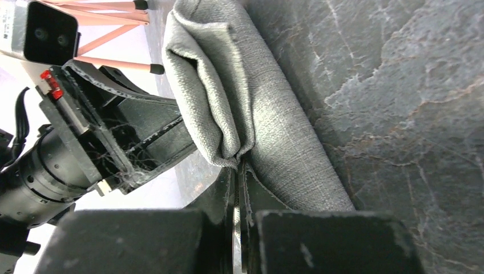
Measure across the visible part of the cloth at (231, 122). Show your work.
Physical size ≈ 5.4 cm
Edges: (195, 143), (292, 90)
Size in pixels = √((292 - 195)² + (143 - 90)²) = 111 px
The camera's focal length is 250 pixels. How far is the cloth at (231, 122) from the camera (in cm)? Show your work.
Depth = focal length · physical size / size in pixels = 250 · 5.4 / 111 = 12.2 cm
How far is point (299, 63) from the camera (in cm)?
11.8
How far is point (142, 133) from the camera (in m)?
0.181
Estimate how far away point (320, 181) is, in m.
0.106
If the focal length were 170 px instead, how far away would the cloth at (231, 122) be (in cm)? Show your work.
Depth = focal length · physical size / size in pixels = 170 · 5.4 / 111 = 8.3 cm
